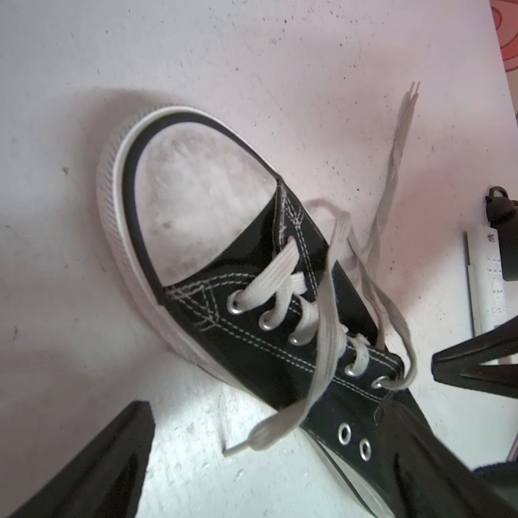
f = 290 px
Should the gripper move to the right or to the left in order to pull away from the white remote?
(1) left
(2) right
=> 1
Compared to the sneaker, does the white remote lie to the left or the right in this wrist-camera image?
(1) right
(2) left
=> 1
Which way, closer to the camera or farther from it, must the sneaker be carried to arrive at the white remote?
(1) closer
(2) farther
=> 2
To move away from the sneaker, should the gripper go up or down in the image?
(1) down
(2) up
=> 1
